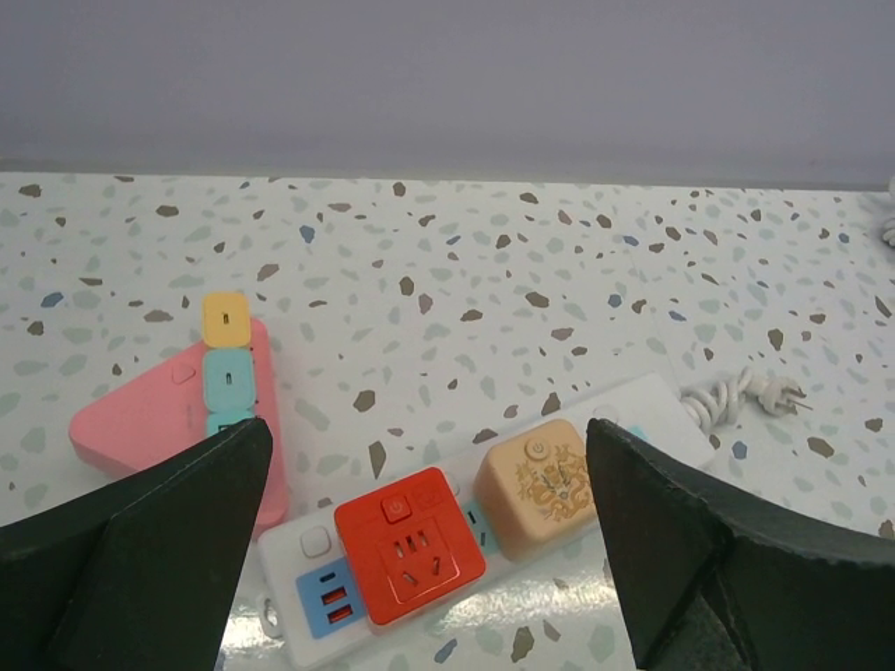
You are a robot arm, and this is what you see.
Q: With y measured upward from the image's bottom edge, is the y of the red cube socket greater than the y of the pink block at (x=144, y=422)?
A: no
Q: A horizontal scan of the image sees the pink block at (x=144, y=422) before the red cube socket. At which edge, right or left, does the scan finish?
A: right
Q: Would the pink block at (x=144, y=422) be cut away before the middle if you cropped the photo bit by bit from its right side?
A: no
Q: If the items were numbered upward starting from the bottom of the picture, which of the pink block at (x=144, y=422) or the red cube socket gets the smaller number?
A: the red cube socket
